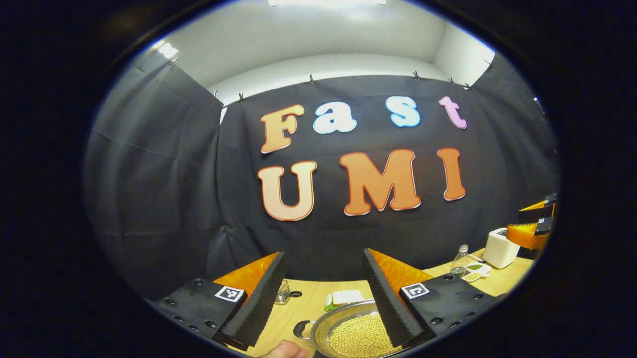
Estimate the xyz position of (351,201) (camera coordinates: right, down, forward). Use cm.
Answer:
(13.2, 9.9, 62.2)

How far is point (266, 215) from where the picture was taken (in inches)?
27.67

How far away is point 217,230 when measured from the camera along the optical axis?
628 millimetres

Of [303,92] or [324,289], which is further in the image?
[303,92]

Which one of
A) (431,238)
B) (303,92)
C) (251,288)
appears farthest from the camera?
(303,92)

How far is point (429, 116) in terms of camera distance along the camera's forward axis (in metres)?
0.581

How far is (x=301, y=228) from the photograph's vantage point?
25.92 inches

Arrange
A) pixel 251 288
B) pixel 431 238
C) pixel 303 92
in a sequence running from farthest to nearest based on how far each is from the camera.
pixel 303 92
pixel 431 238
pixel 251 288

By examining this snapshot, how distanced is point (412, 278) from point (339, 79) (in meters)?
1.008

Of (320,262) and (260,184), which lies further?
(260,184)

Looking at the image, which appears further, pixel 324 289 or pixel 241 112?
pixel 241 112

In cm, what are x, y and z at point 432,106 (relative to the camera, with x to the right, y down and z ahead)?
(60.9, -44.8, 58.1)

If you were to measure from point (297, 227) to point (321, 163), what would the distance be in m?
0.334

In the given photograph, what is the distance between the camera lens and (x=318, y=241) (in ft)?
2.088

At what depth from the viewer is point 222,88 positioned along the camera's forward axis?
178.5cm

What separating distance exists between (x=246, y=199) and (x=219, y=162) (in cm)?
30.9

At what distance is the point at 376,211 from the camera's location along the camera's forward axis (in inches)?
23.51

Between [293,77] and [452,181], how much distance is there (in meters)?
2.056

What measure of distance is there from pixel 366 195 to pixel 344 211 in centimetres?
11.7

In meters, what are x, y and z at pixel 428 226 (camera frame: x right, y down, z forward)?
(0.477, 0.228, 0.531)

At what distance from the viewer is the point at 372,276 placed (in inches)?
3.82

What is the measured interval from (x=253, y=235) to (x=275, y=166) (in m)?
0.418

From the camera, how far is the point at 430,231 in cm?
52.5
